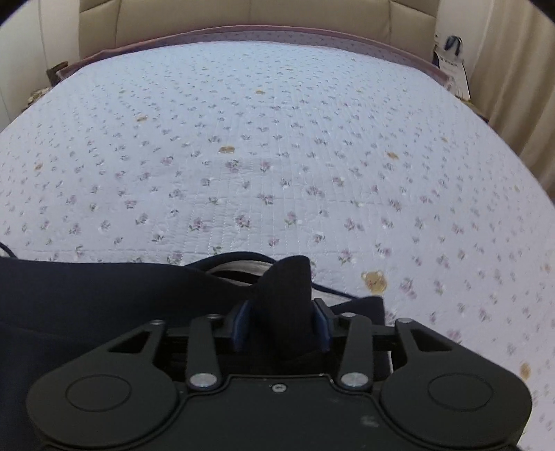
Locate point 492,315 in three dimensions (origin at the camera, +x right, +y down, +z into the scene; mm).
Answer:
(227, 79, 204)

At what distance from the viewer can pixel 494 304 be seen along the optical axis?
0.702ft

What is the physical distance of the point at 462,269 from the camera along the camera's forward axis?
23.8cm

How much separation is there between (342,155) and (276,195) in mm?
130

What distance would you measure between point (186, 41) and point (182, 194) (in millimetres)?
1026

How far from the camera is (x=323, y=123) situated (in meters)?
0.388

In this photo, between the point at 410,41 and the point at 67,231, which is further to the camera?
the point at 410,41

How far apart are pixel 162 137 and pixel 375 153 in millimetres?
311

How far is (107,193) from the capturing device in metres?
0.250

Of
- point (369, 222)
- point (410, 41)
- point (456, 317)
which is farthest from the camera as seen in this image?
point (410, 41)

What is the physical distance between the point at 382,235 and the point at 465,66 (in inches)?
66.85

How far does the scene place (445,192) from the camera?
320mm

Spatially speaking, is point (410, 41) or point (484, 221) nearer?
point (484, 221)

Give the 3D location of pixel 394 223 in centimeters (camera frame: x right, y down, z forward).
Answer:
(12.4, -2.1, 26.7)

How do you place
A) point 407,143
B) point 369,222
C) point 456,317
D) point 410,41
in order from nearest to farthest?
point 456,317 < point 369,222 < point 407,143 < point 410,41

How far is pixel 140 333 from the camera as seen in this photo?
8.0 centimetres

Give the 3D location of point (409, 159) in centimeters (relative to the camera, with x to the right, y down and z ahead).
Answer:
(19.8, -12.9, 35.7)

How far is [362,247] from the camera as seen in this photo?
0.242 m

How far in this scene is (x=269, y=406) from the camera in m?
0.049

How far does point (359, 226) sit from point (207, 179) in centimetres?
17.2

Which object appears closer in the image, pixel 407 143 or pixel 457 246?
pixel 457 246

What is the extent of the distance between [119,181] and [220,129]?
0.531 feet

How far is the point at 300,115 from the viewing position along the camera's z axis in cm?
39.8
